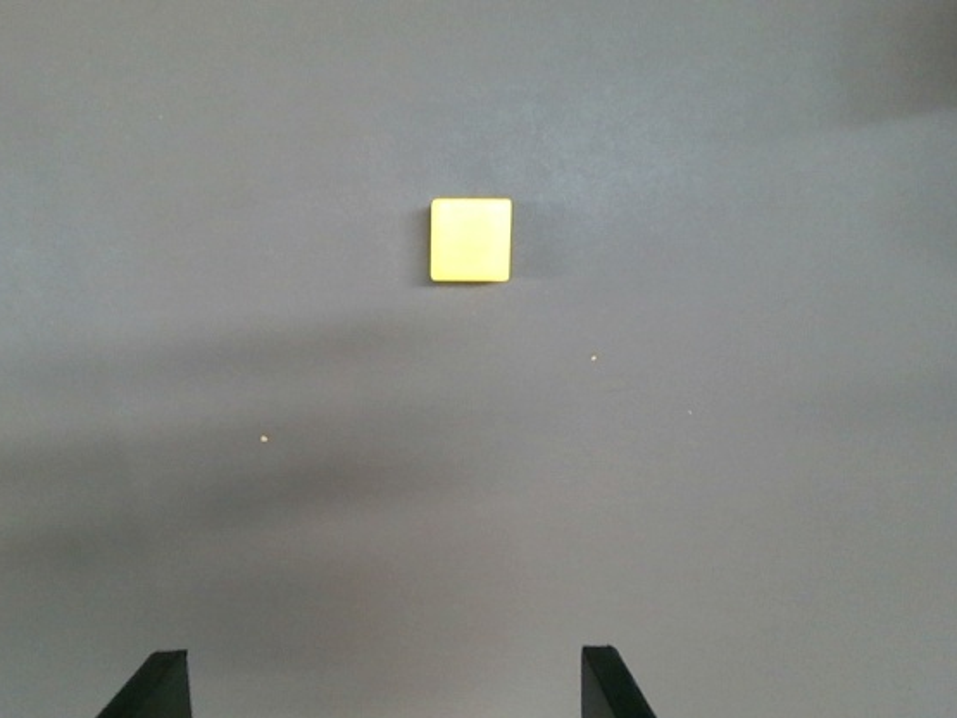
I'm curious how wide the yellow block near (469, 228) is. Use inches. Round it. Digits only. 2
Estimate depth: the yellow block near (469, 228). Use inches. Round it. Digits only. 16
